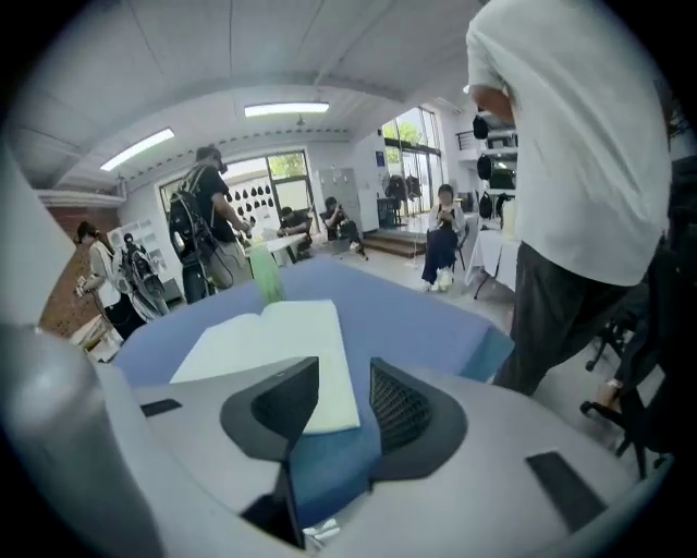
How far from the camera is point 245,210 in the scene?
3661 mm

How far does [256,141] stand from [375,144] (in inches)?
135.60

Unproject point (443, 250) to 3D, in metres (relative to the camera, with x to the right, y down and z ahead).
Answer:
(1.153, -0.301, 1.755)

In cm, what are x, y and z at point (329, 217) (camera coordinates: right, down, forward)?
(-34.5, -126.1, 343.8)

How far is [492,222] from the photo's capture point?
154.4cm

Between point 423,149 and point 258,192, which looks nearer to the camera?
point 258,192

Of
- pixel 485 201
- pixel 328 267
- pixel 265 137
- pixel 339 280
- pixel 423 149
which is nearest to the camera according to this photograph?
pixel 339 280

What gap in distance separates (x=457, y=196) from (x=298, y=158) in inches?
262.72

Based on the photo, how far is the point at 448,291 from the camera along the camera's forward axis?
191.1 cm

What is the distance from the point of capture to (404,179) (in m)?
4.903

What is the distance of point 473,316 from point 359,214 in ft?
14.528

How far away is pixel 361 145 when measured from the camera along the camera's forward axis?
163.81 inches

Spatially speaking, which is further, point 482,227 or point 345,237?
point 345,237

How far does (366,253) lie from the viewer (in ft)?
11.781

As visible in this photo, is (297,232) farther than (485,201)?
Yes

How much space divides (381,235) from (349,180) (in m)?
1.662

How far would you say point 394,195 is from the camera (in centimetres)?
485.3

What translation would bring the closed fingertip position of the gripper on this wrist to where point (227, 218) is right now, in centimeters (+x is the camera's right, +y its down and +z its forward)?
(-85.4, -47.0, 90.9)

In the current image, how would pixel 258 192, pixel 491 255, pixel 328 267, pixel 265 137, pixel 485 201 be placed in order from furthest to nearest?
1. pixel 258 192
2. pixel 265 137
3. pixel 485 201
4. pixel 491 255
5. pixel 328 267

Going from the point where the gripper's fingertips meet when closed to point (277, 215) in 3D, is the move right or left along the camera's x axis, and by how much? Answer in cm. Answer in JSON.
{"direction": "left", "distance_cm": 180.6}

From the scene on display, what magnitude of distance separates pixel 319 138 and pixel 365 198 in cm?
202.5

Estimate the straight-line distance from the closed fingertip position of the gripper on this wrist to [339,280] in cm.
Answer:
35.5

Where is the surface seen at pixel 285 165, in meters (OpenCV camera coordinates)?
(-1.559, -2.904, 3.717)

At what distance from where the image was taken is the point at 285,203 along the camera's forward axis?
4086 millimetres

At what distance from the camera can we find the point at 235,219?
1.073m

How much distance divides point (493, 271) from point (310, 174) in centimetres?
447.4
